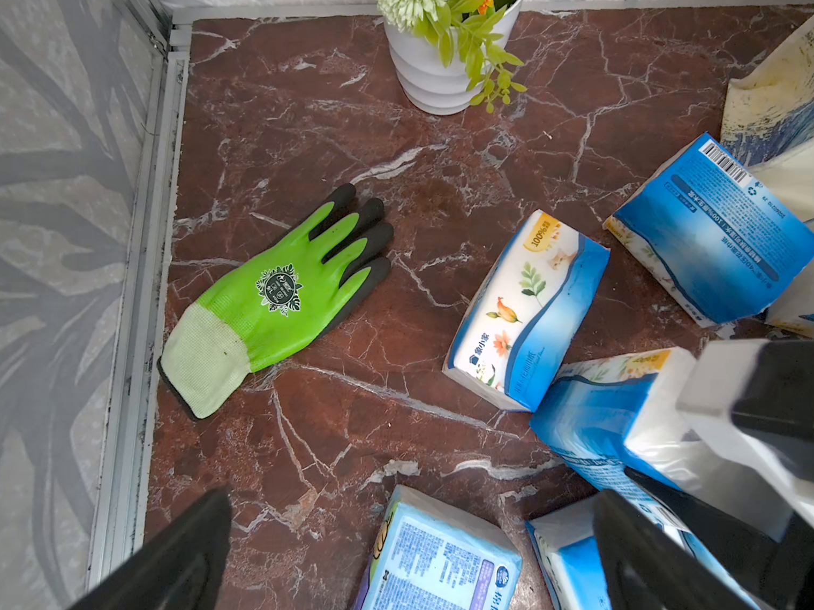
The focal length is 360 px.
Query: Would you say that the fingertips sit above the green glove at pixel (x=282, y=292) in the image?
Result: no
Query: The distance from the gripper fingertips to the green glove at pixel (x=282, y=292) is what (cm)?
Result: 27.3 cm
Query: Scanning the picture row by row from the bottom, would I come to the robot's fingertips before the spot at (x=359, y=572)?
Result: no
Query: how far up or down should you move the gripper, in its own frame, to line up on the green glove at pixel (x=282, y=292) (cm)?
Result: down: 5.1 cm
